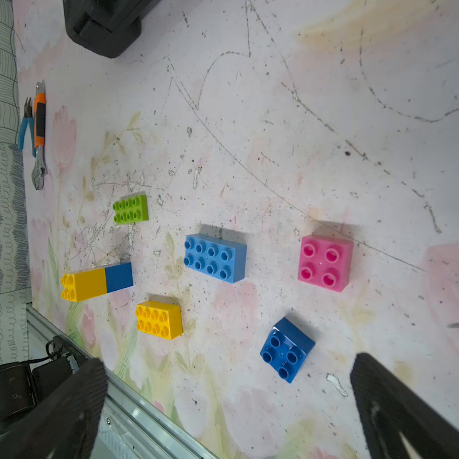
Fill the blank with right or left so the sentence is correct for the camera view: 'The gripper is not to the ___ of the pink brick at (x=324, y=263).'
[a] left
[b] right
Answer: [b] right
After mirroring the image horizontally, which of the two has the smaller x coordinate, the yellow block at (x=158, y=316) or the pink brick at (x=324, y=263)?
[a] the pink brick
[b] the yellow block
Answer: [a] the pink brick
